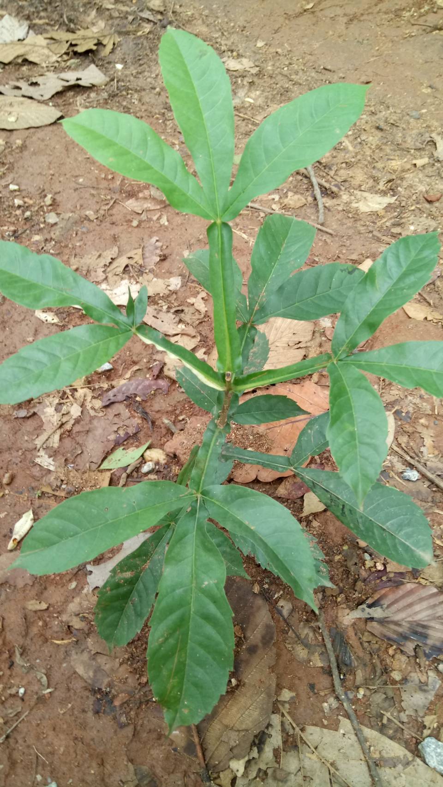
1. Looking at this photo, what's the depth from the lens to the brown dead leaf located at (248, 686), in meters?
0.447m
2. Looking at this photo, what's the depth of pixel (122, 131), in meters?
0.298m
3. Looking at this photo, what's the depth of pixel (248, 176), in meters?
0.306m
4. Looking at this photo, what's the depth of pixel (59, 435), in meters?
0.577m
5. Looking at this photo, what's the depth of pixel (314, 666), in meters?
0.457m
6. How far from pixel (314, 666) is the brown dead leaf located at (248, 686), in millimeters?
53mm
